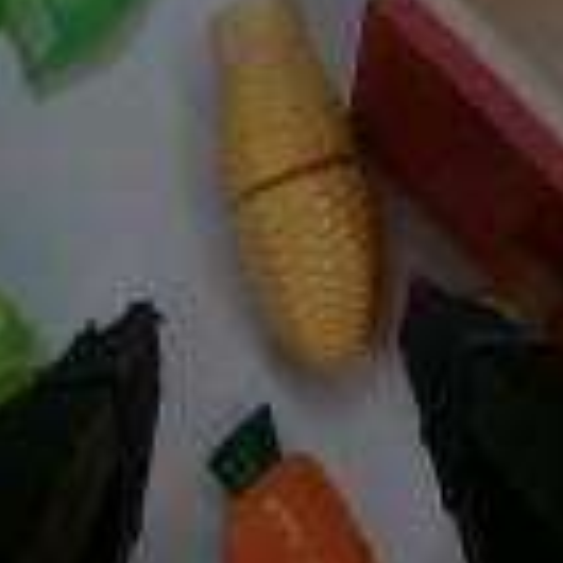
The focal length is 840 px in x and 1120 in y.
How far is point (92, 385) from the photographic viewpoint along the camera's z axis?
110mm

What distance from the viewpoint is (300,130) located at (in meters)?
0.215

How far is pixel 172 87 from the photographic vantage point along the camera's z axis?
0.833 ft

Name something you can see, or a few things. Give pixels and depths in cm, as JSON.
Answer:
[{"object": "yellow corn cob", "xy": [294, 183], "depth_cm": 21.3}]

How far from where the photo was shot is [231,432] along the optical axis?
0.792 feet

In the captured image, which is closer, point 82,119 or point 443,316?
point 443,316

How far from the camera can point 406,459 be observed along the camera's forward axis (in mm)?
238

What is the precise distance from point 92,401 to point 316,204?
11.5 cm

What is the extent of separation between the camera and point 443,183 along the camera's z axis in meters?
0.215

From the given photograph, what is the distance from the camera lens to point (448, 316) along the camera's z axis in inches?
5.06

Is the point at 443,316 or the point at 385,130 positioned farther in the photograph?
the point at 385,130

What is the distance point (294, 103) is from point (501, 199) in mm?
57

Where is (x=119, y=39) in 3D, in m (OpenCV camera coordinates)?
(-0.050, -0.056, 0.256)

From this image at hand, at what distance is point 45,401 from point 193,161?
151mm

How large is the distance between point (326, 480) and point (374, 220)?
0.173ft

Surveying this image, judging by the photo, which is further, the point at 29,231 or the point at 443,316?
the point at 29,231

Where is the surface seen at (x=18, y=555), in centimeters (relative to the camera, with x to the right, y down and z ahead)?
(-2.4, 1.9, 7.7)

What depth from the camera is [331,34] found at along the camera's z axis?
0.835 ft
